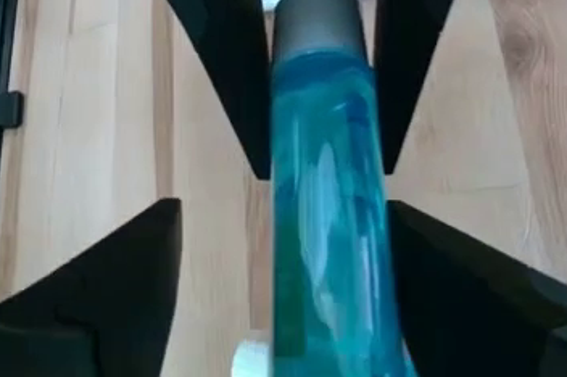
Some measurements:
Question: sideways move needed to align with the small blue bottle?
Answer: 7 mm to the right, more or less.

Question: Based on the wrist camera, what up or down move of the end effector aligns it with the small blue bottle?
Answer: Around 7 mm down, I think.

